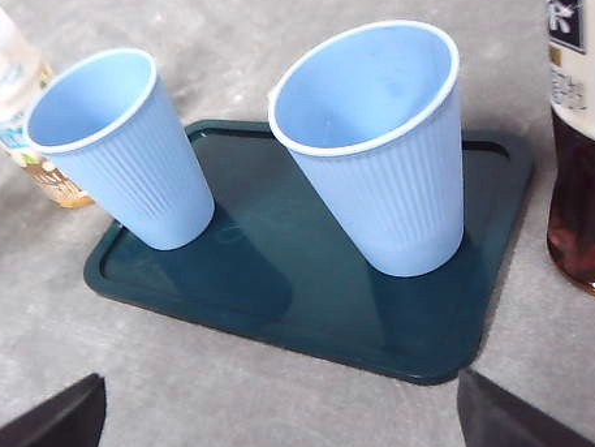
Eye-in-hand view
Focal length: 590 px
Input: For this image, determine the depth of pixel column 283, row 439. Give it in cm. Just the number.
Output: 28.7
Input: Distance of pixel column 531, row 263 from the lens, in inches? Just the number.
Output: 11.9
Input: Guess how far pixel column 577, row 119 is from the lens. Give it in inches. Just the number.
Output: 8.3
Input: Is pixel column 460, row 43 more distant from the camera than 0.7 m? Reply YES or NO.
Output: NO.
